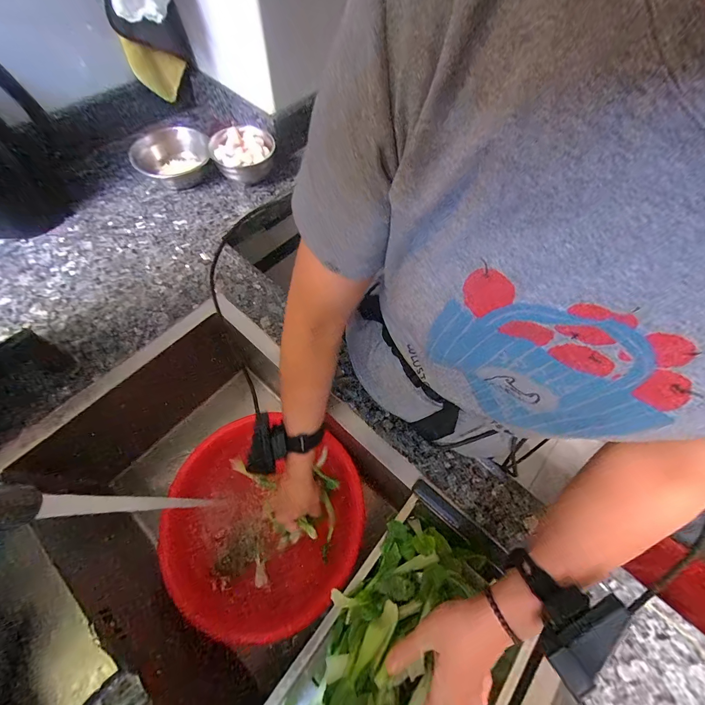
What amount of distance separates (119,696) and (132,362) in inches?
14.73

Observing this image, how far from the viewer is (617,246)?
136 mm

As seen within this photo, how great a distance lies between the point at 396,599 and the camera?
370 mm

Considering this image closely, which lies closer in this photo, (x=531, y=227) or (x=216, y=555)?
(x=531, y=227)

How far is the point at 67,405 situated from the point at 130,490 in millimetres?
213

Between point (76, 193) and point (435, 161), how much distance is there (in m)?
0.77

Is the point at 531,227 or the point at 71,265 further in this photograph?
the point at 71,265

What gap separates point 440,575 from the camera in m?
0.38

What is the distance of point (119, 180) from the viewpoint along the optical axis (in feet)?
2.11

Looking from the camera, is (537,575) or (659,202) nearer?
(659,202)

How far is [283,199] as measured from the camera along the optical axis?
25.69 inches

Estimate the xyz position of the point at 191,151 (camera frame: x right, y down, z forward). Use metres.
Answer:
(-0.340, -0.426, 0.669)

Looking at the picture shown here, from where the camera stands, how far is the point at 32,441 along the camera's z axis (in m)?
0.42

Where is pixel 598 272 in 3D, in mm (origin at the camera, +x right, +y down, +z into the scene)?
(114, -37, 146)

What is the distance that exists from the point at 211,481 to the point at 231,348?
231 millimetres

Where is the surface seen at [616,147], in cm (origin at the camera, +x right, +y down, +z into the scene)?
(10.0, -7.8, 12.0)

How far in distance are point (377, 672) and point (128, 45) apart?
1038 millimetres

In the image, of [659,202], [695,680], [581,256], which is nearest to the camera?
[659,202]

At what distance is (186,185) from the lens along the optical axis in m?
0.63

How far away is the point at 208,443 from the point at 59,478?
0.23 metres

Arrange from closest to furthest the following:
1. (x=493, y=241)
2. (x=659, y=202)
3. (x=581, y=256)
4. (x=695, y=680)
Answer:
(x=659, y=202)
(x=581, y=256)
(x=493, y=241)
(x=695, y=680)

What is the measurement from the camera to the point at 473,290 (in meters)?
0.20

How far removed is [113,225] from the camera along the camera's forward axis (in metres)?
0.60
